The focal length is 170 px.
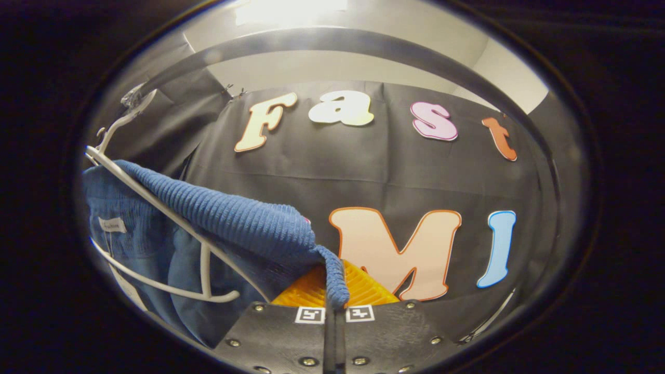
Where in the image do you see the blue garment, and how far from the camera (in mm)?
[234,218], 96 mm

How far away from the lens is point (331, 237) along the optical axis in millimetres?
404

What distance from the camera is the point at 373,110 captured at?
551 millimetres

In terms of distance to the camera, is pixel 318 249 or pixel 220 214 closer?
pixel 220 214

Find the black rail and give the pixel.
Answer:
(363, 44)

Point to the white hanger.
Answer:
(171,218)

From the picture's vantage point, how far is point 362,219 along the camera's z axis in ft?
1.29

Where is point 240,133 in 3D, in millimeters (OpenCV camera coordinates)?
(-432, -305, 636)

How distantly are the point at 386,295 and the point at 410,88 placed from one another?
89.7 cm

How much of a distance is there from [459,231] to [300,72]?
117.2 centimetres

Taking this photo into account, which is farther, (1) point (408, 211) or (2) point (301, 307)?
(1) point (408, 211)

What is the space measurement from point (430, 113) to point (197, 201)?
753 millimetres

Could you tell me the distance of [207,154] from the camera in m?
0.61

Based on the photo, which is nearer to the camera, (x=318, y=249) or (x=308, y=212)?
(x=318, y=249)

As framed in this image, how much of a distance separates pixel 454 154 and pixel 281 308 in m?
0.61

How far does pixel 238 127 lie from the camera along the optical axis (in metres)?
0.66

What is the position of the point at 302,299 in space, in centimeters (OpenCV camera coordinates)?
(-1.9, 7.4, 7.9)

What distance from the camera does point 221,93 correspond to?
27.12 inches

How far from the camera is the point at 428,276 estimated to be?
32.0 cm

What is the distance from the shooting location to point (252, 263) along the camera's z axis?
0.376 ft
